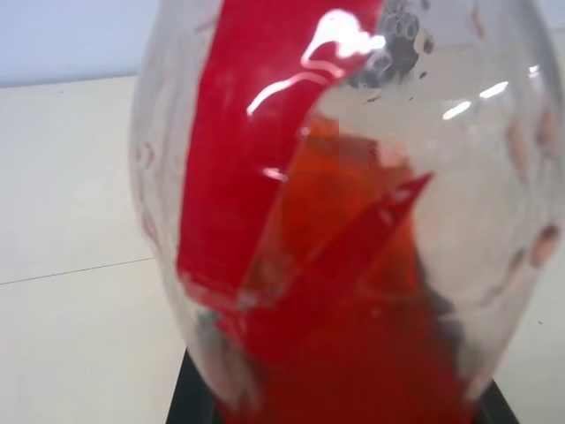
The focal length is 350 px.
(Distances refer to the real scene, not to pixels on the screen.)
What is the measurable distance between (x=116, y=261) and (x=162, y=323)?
2.15 inches

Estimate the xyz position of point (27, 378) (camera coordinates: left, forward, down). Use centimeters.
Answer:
(10.5, 14.2, 6.9)

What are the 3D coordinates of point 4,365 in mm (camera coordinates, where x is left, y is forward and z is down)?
(119, 147, 65)

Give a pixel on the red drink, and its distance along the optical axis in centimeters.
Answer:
(353, 336), 8.8 centimeters

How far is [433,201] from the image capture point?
0.200 meters

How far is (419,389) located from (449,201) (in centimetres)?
15.7

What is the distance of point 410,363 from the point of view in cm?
7.2

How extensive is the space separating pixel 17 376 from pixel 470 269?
8.14 inches

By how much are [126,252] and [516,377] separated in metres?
0.196

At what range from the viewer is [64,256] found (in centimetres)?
19.9

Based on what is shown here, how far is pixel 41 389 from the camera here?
0.454ft

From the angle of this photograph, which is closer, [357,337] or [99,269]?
[357,337]

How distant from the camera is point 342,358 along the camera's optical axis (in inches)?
2.99

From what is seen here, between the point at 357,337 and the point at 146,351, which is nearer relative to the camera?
the point at 357,337

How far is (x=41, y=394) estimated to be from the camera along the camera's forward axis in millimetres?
137

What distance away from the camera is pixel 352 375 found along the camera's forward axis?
0.070 metres

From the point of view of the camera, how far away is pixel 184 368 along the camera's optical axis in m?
0.072

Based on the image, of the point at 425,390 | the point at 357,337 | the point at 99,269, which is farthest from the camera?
the point at 99,269
